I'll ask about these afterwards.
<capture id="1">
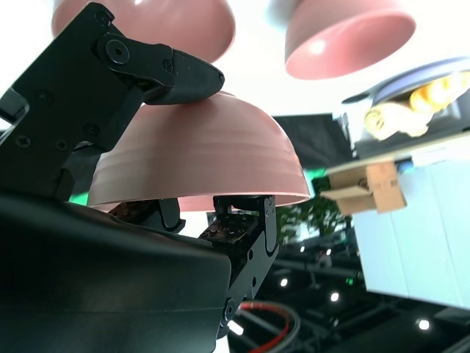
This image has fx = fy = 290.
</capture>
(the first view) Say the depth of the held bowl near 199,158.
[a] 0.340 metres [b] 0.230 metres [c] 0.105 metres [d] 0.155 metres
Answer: [c]
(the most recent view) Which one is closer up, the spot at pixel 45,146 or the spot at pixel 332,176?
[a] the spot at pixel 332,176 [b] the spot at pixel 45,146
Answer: [b]
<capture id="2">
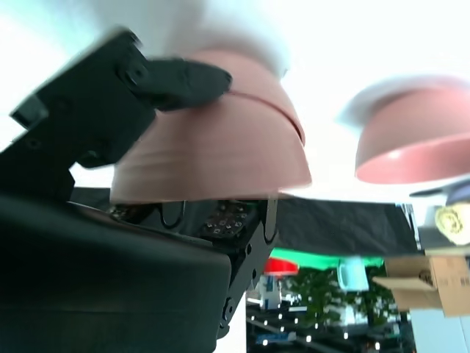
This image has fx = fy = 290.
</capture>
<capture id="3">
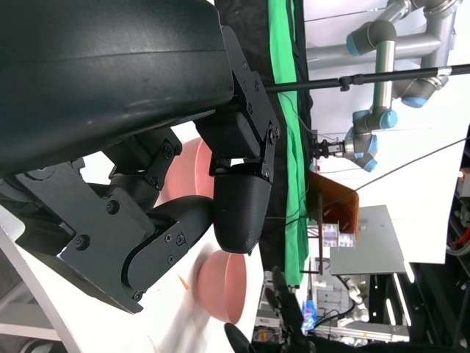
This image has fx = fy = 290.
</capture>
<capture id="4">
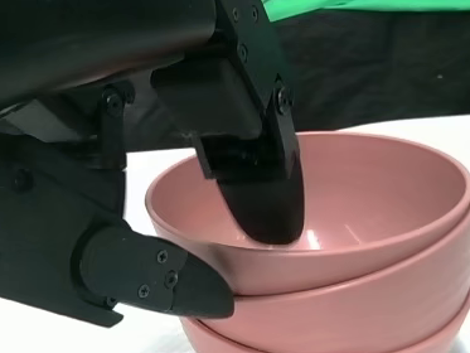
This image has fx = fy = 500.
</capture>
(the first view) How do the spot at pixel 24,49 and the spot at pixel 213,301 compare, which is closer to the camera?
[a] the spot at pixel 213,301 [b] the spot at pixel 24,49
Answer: [a]
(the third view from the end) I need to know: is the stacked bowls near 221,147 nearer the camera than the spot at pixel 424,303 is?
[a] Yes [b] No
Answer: [a]
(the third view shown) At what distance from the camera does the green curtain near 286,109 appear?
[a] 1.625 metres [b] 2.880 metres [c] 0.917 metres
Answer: [c]
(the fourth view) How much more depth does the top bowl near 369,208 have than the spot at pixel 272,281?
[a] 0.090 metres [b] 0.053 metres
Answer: [a]
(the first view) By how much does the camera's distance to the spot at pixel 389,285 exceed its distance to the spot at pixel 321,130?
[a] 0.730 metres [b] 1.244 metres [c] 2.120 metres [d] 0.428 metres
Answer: [b]
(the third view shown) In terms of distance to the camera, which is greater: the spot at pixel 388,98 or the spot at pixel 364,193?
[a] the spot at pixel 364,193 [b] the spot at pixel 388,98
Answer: [a]
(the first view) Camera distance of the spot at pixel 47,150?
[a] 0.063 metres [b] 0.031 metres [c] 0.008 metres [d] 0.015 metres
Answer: [a]
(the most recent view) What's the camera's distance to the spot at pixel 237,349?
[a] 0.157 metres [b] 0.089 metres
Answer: [a]
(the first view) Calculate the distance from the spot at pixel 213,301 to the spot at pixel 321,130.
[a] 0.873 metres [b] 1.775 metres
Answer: [a]
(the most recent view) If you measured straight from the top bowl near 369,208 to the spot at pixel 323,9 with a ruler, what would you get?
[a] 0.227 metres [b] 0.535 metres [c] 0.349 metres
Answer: [b]
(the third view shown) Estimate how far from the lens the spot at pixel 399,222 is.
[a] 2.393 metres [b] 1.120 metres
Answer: [a]
